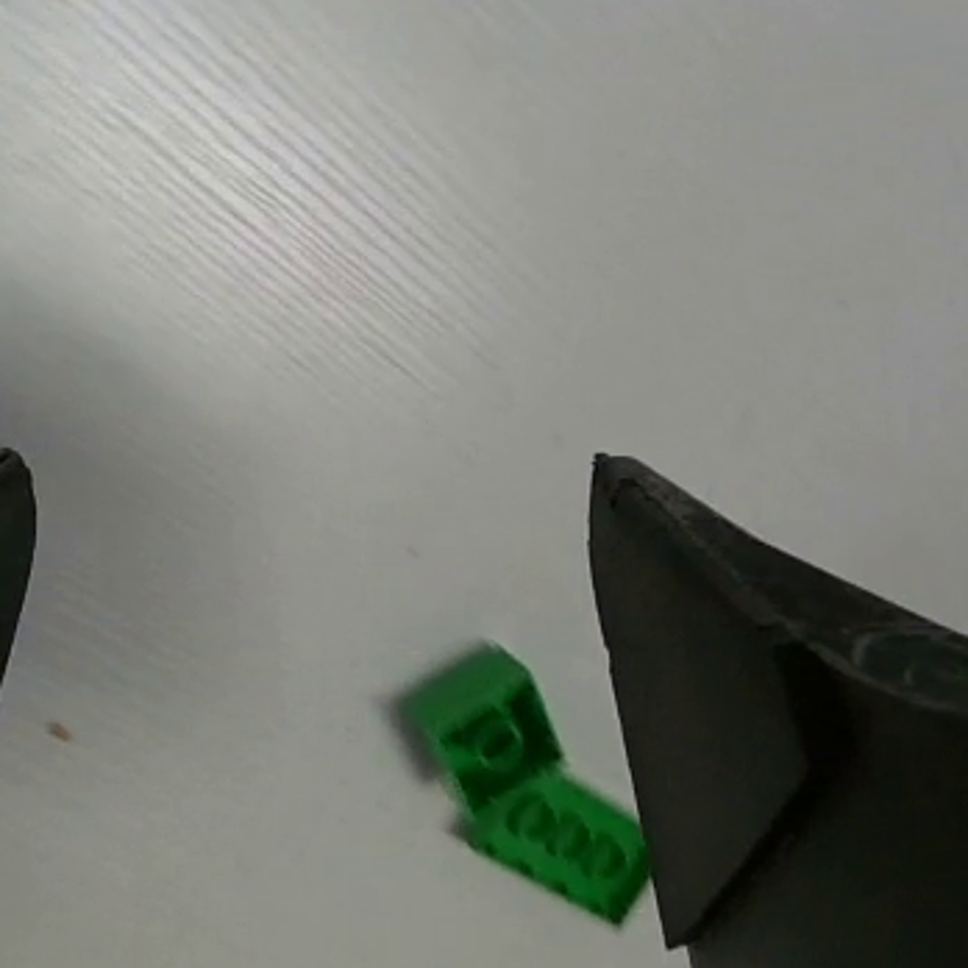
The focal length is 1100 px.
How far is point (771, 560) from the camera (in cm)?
10.3
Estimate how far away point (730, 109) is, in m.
0.32
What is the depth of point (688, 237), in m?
0.32
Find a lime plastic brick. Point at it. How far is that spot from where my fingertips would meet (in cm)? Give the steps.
Where the fingertips would meet: pixel (306, 478), depth: about 14.9 cm
Lime plastic brick: pixel (474, 713), depth: about 29.4 cm
Ahead = object depth - fingertip depth = 29.4 - 14.9 = 14.5 cm
Right of the fingertips: about 4.0 cm
Down from the fingertips: about 8.0 cm
Straight-line distance = sqrt(ahead^2 + right^2 + down^2) = sqrt(14.5^2 + 4.0^2 + 8.0^2) = 17.0 cm
